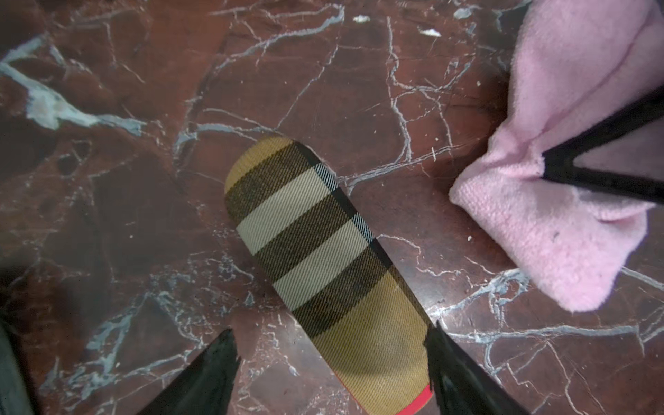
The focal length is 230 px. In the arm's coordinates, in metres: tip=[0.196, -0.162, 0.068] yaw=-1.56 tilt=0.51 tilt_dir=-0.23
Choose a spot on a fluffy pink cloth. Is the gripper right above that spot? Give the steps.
Fluffy pink cloth: at (589, 55)
Spot straight below the gripper: (325, 313)
Gap right in the image ≈ 0.153 m
Gap up in the image ≈ 0.131 m
Image right, in the arm's axes = (cos(yaw), sin(yaw)) = (cos(-1.56), sin(-1.56)) = (0.011, -1.000)
Image up, in the arm's axes = (-sin(yaw), cos(yaw)) = (1.000, 0.011)
Move = gap right × image right + gap up × image up = 0.153 × (0.011, -1.000) + 0.131 × (1.000, 0.011) = (0.133, -0.152) m
Goal = tip + move = (0.196, -0.162) + (0.133, -0.152) = (0.329, -0.314) m
Distance to move = √(0.133² + (-0.152)²) = 0.202 m
Lined up (within 0.02 m)? 0.202 ≥ 0.02, so no
